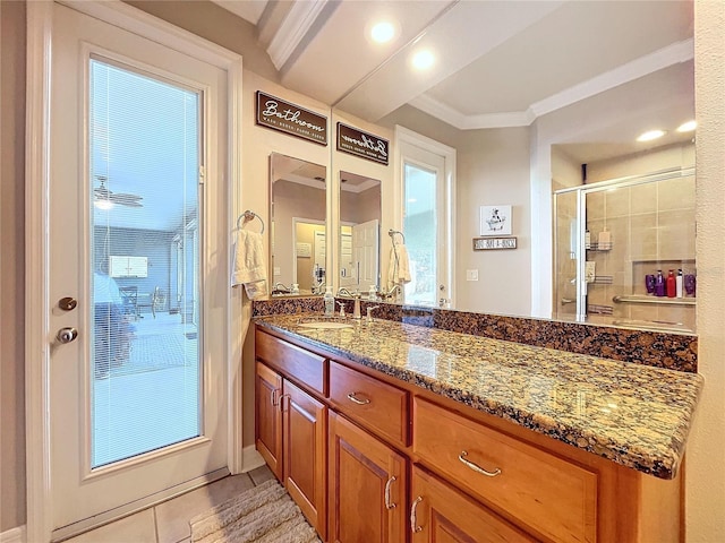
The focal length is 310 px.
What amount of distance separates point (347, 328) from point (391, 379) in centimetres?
65

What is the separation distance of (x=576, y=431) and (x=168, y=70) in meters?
2.14

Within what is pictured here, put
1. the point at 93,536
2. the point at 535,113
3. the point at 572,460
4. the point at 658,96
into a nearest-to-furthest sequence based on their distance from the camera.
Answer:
1. the point at 572,460
2. the point at 658,96
3. the point at 535,113
4. the point at 93,536

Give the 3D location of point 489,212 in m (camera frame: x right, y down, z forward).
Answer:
(0.51, -0.24, 1.24)

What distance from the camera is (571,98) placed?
1.03 m

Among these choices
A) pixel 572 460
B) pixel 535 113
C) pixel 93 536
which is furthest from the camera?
pixel 93 536

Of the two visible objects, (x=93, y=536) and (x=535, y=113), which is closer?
(x=535, y=113)

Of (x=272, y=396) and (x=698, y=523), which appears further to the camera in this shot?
(x=272, y=396)

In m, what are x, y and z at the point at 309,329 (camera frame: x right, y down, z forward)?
(-0.25, 0.27, 1.44)

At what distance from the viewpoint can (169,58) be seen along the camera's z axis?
1.57 m

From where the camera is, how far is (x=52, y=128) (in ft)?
4.24

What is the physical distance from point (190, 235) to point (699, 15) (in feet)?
6.62

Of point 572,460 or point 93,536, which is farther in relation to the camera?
point 93,536

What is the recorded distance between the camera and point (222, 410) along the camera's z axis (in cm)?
172

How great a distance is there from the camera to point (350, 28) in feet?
4.77

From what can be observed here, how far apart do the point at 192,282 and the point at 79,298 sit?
45 centimetres

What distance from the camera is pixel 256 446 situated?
5.89 ft

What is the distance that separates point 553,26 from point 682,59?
1.49ft

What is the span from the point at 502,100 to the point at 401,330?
1028mm

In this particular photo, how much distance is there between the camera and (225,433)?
1.73 m

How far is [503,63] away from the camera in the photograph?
4.07 ft

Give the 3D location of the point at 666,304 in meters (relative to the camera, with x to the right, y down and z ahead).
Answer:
(0.83, 0.09, 0.84)

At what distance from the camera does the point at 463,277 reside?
1337 mm
